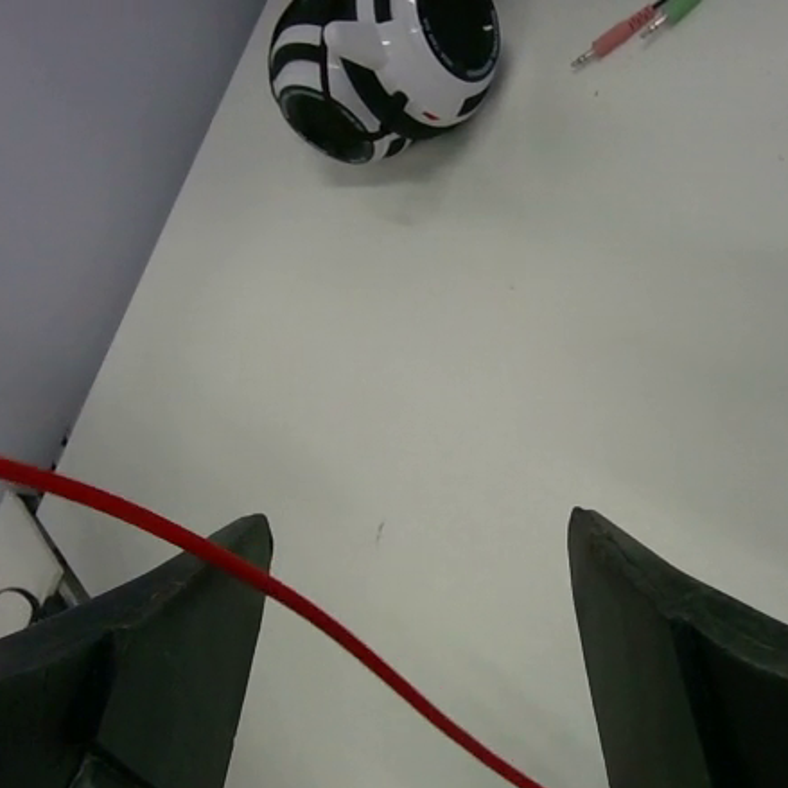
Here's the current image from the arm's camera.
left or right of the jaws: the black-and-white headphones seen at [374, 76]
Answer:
left
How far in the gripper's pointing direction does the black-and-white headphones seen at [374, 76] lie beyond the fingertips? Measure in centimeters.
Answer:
31.3
